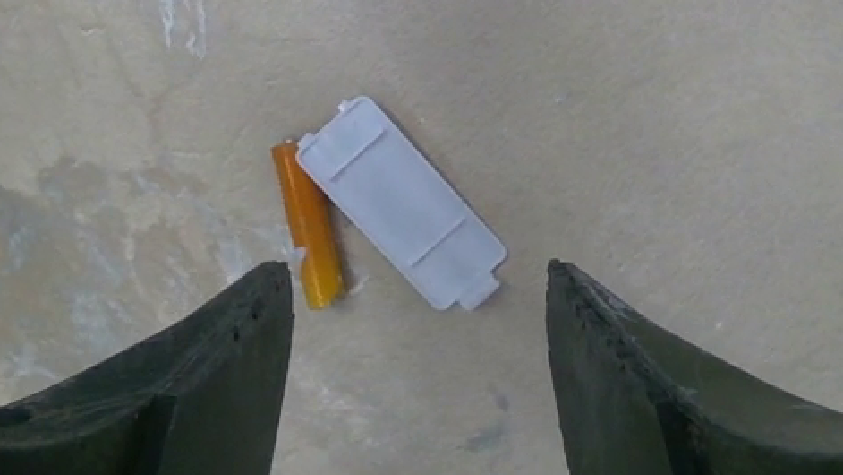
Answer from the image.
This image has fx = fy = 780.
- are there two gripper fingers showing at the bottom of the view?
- yes, there's one on each side.
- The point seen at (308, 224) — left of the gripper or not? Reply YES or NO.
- YES
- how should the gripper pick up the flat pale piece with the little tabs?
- grip gently across its long edges
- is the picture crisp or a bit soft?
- a bit soft
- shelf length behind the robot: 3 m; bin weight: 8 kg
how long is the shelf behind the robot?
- the shelf is 3 m long.
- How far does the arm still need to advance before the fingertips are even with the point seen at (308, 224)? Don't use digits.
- Thirty-eight millimetres
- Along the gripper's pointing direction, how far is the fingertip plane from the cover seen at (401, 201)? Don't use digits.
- Forty-one millimetres
